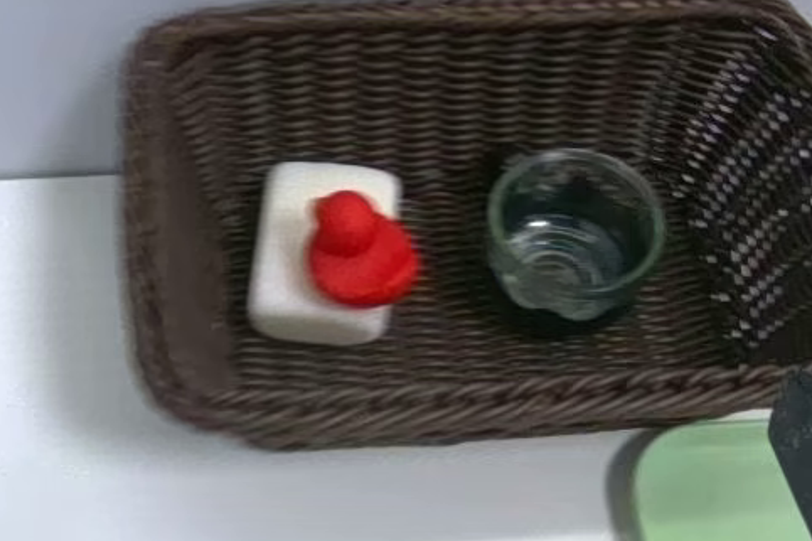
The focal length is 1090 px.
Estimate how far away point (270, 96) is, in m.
0.493
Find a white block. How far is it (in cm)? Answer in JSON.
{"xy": [299, 317], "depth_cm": 47.2}
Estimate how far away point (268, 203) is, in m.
0.498
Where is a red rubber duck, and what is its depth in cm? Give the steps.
Position in the image: (366, 267)
Opposite edges: (363, 196), (363, 307)
Span in pixels = 307 − 196 = 111 px
True span ≈ 4.6 cm
Distance from the camera = focal length × true span / span in pixels = 1090 × 4.6 / 111 = 45.2 cm
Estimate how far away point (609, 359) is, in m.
0.498
